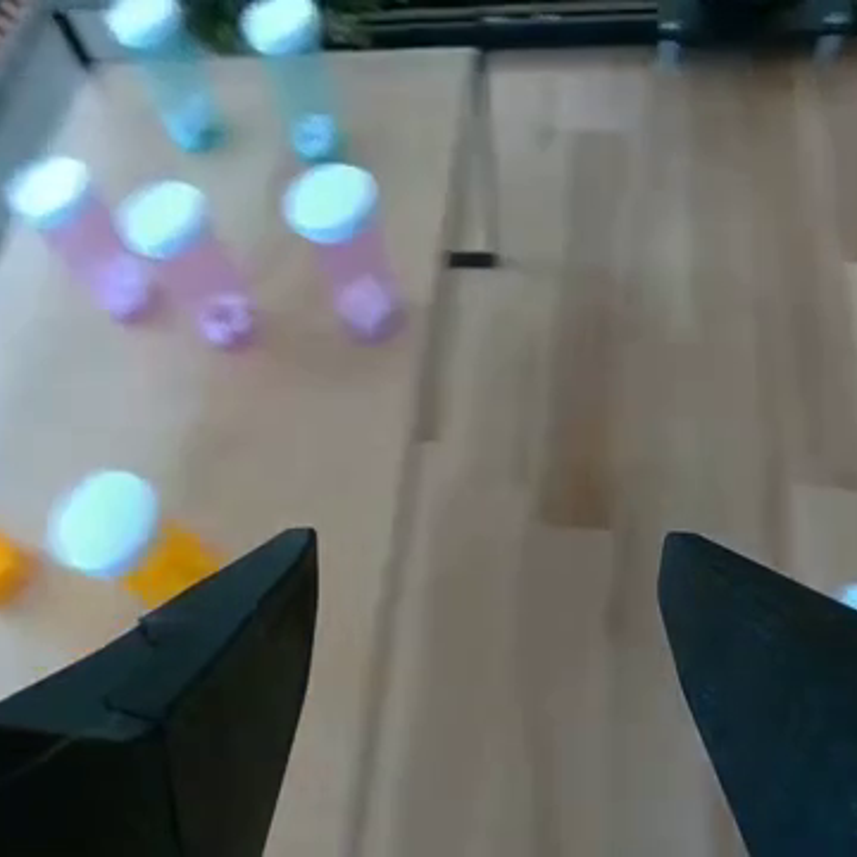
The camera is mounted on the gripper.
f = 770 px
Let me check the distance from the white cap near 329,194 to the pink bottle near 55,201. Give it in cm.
It's about 9.3 cm.
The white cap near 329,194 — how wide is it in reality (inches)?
1.2 in wide.
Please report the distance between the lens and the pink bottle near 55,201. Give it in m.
Maybe 0.256 m.
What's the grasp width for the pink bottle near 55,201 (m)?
Close to 0.024 m.
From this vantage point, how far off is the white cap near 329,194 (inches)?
Roughly 9.8 in from the viewpoint.
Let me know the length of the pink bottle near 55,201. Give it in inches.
About 2.4 in.
